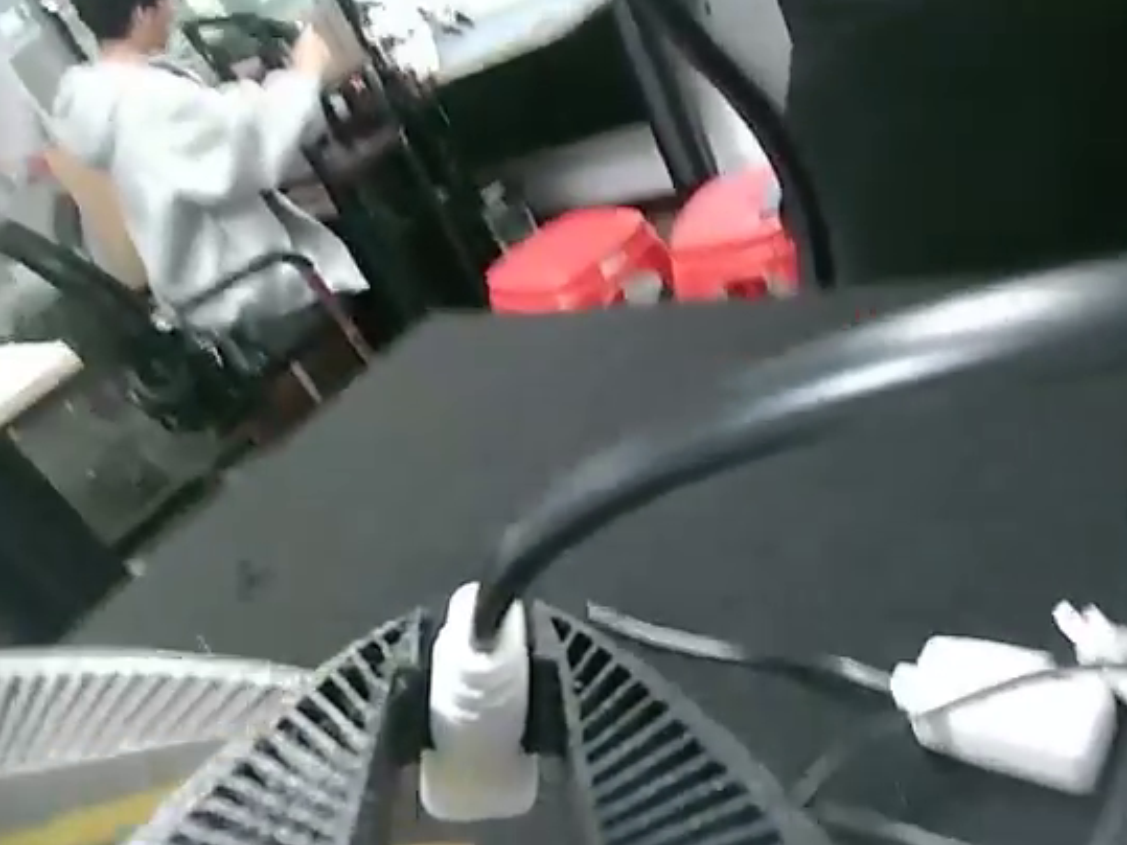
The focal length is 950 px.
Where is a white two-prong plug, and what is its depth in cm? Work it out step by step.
Position in the image: (475, 708)
Edge pixels: (429, 701), (527, 701)
Apparent size = 527 - 429 = 98 px
Real size ≈ 1.2 cm
Distance = focal length * real size / apparent size = 950 * 1.2 / 98 = 11.6 cm
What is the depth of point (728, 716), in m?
0.335
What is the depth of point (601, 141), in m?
2.243
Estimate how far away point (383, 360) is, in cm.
76.2
